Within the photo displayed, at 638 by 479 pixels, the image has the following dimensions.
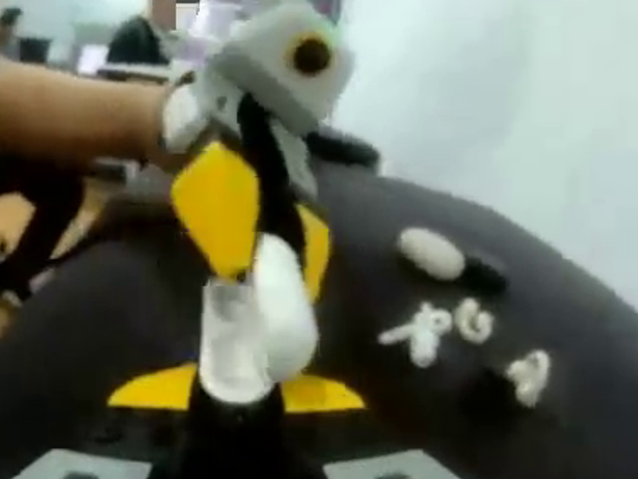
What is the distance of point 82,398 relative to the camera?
92 mm

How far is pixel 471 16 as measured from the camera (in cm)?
85.0

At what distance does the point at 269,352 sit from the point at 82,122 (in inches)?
9.49

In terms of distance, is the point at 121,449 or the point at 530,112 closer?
the point at 121,449

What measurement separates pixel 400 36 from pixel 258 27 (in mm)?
1341

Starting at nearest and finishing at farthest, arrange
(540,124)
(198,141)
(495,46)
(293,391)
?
(293,391) → (198,141) → (540,124) → (495,46)

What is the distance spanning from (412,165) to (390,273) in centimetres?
97.9

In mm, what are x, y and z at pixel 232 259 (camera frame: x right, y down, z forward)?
(-26, 6, 106)

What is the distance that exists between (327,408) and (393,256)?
0.763 feet

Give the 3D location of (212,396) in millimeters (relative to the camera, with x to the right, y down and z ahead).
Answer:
(-30, 48, 98)

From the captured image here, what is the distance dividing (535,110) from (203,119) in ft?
2.61

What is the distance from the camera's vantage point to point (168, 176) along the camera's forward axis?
1.103 ft

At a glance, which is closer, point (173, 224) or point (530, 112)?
point (173, 224)

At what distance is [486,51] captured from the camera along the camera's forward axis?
2.658 feet

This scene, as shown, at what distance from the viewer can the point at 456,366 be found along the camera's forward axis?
0.18m

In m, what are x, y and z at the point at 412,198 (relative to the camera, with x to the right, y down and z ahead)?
(0.158, -0.065, 0.589)

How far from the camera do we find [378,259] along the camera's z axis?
29.2 cm

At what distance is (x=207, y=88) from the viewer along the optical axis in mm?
158

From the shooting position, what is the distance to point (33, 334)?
0.341 ft

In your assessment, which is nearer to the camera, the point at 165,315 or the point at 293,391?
the point at 293,391

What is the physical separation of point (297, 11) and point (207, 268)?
15.8 cm

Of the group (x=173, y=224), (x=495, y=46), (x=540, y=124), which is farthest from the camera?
(x=495, y=46)

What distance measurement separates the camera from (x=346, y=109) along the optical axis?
1779 millimetres
